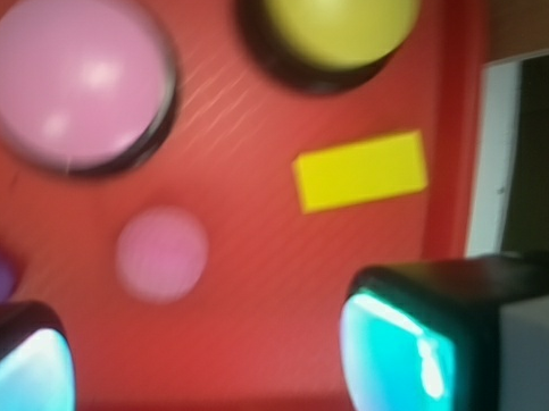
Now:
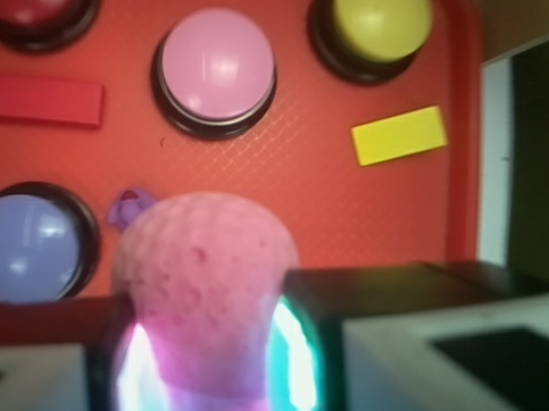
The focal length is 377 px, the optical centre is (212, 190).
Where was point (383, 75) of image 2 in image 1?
[346, 83]
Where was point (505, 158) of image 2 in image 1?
[501, 190]
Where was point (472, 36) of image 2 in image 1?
[473, 26]
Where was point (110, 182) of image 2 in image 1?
out of view
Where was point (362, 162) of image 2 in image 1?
[307, 208]
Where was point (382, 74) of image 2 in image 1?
[344, 81]
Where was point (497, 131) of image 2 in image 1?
[494, 156]
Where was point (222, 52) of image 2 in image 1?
[79, 52]
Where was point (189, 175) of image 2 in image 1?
[55, 229]
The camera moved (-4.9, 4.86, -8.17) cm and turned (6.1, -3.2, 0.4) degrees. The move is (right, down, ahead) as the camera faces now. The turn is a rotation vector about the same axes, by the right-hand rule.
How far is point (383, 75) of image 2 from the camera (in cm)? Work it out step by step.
Same point in image 1: (346, 83)
Lens distortion: small
Without the rotation = (346, 83) rotated by (-6.1, 3.2, -0.4) degrees = (366, 122)
Shift in y = 122 − 75 = 47 px
Pixels from centre = 122 − 190 = -68 px
Depth = (focal length × move down − pixels from centre × move ahead) / shift = (377 × 4.86 − (-68) × (-8.17)) / 47 = (1832.22 − 555.56) / 47 = 1276.66 / 47 = 27.2 cm
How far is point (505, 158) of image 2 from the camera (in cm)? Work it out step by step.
Same point in image 1: (501, 190)
Lens distortion: too large to triangulate
Depth ≈ 28.8 cm
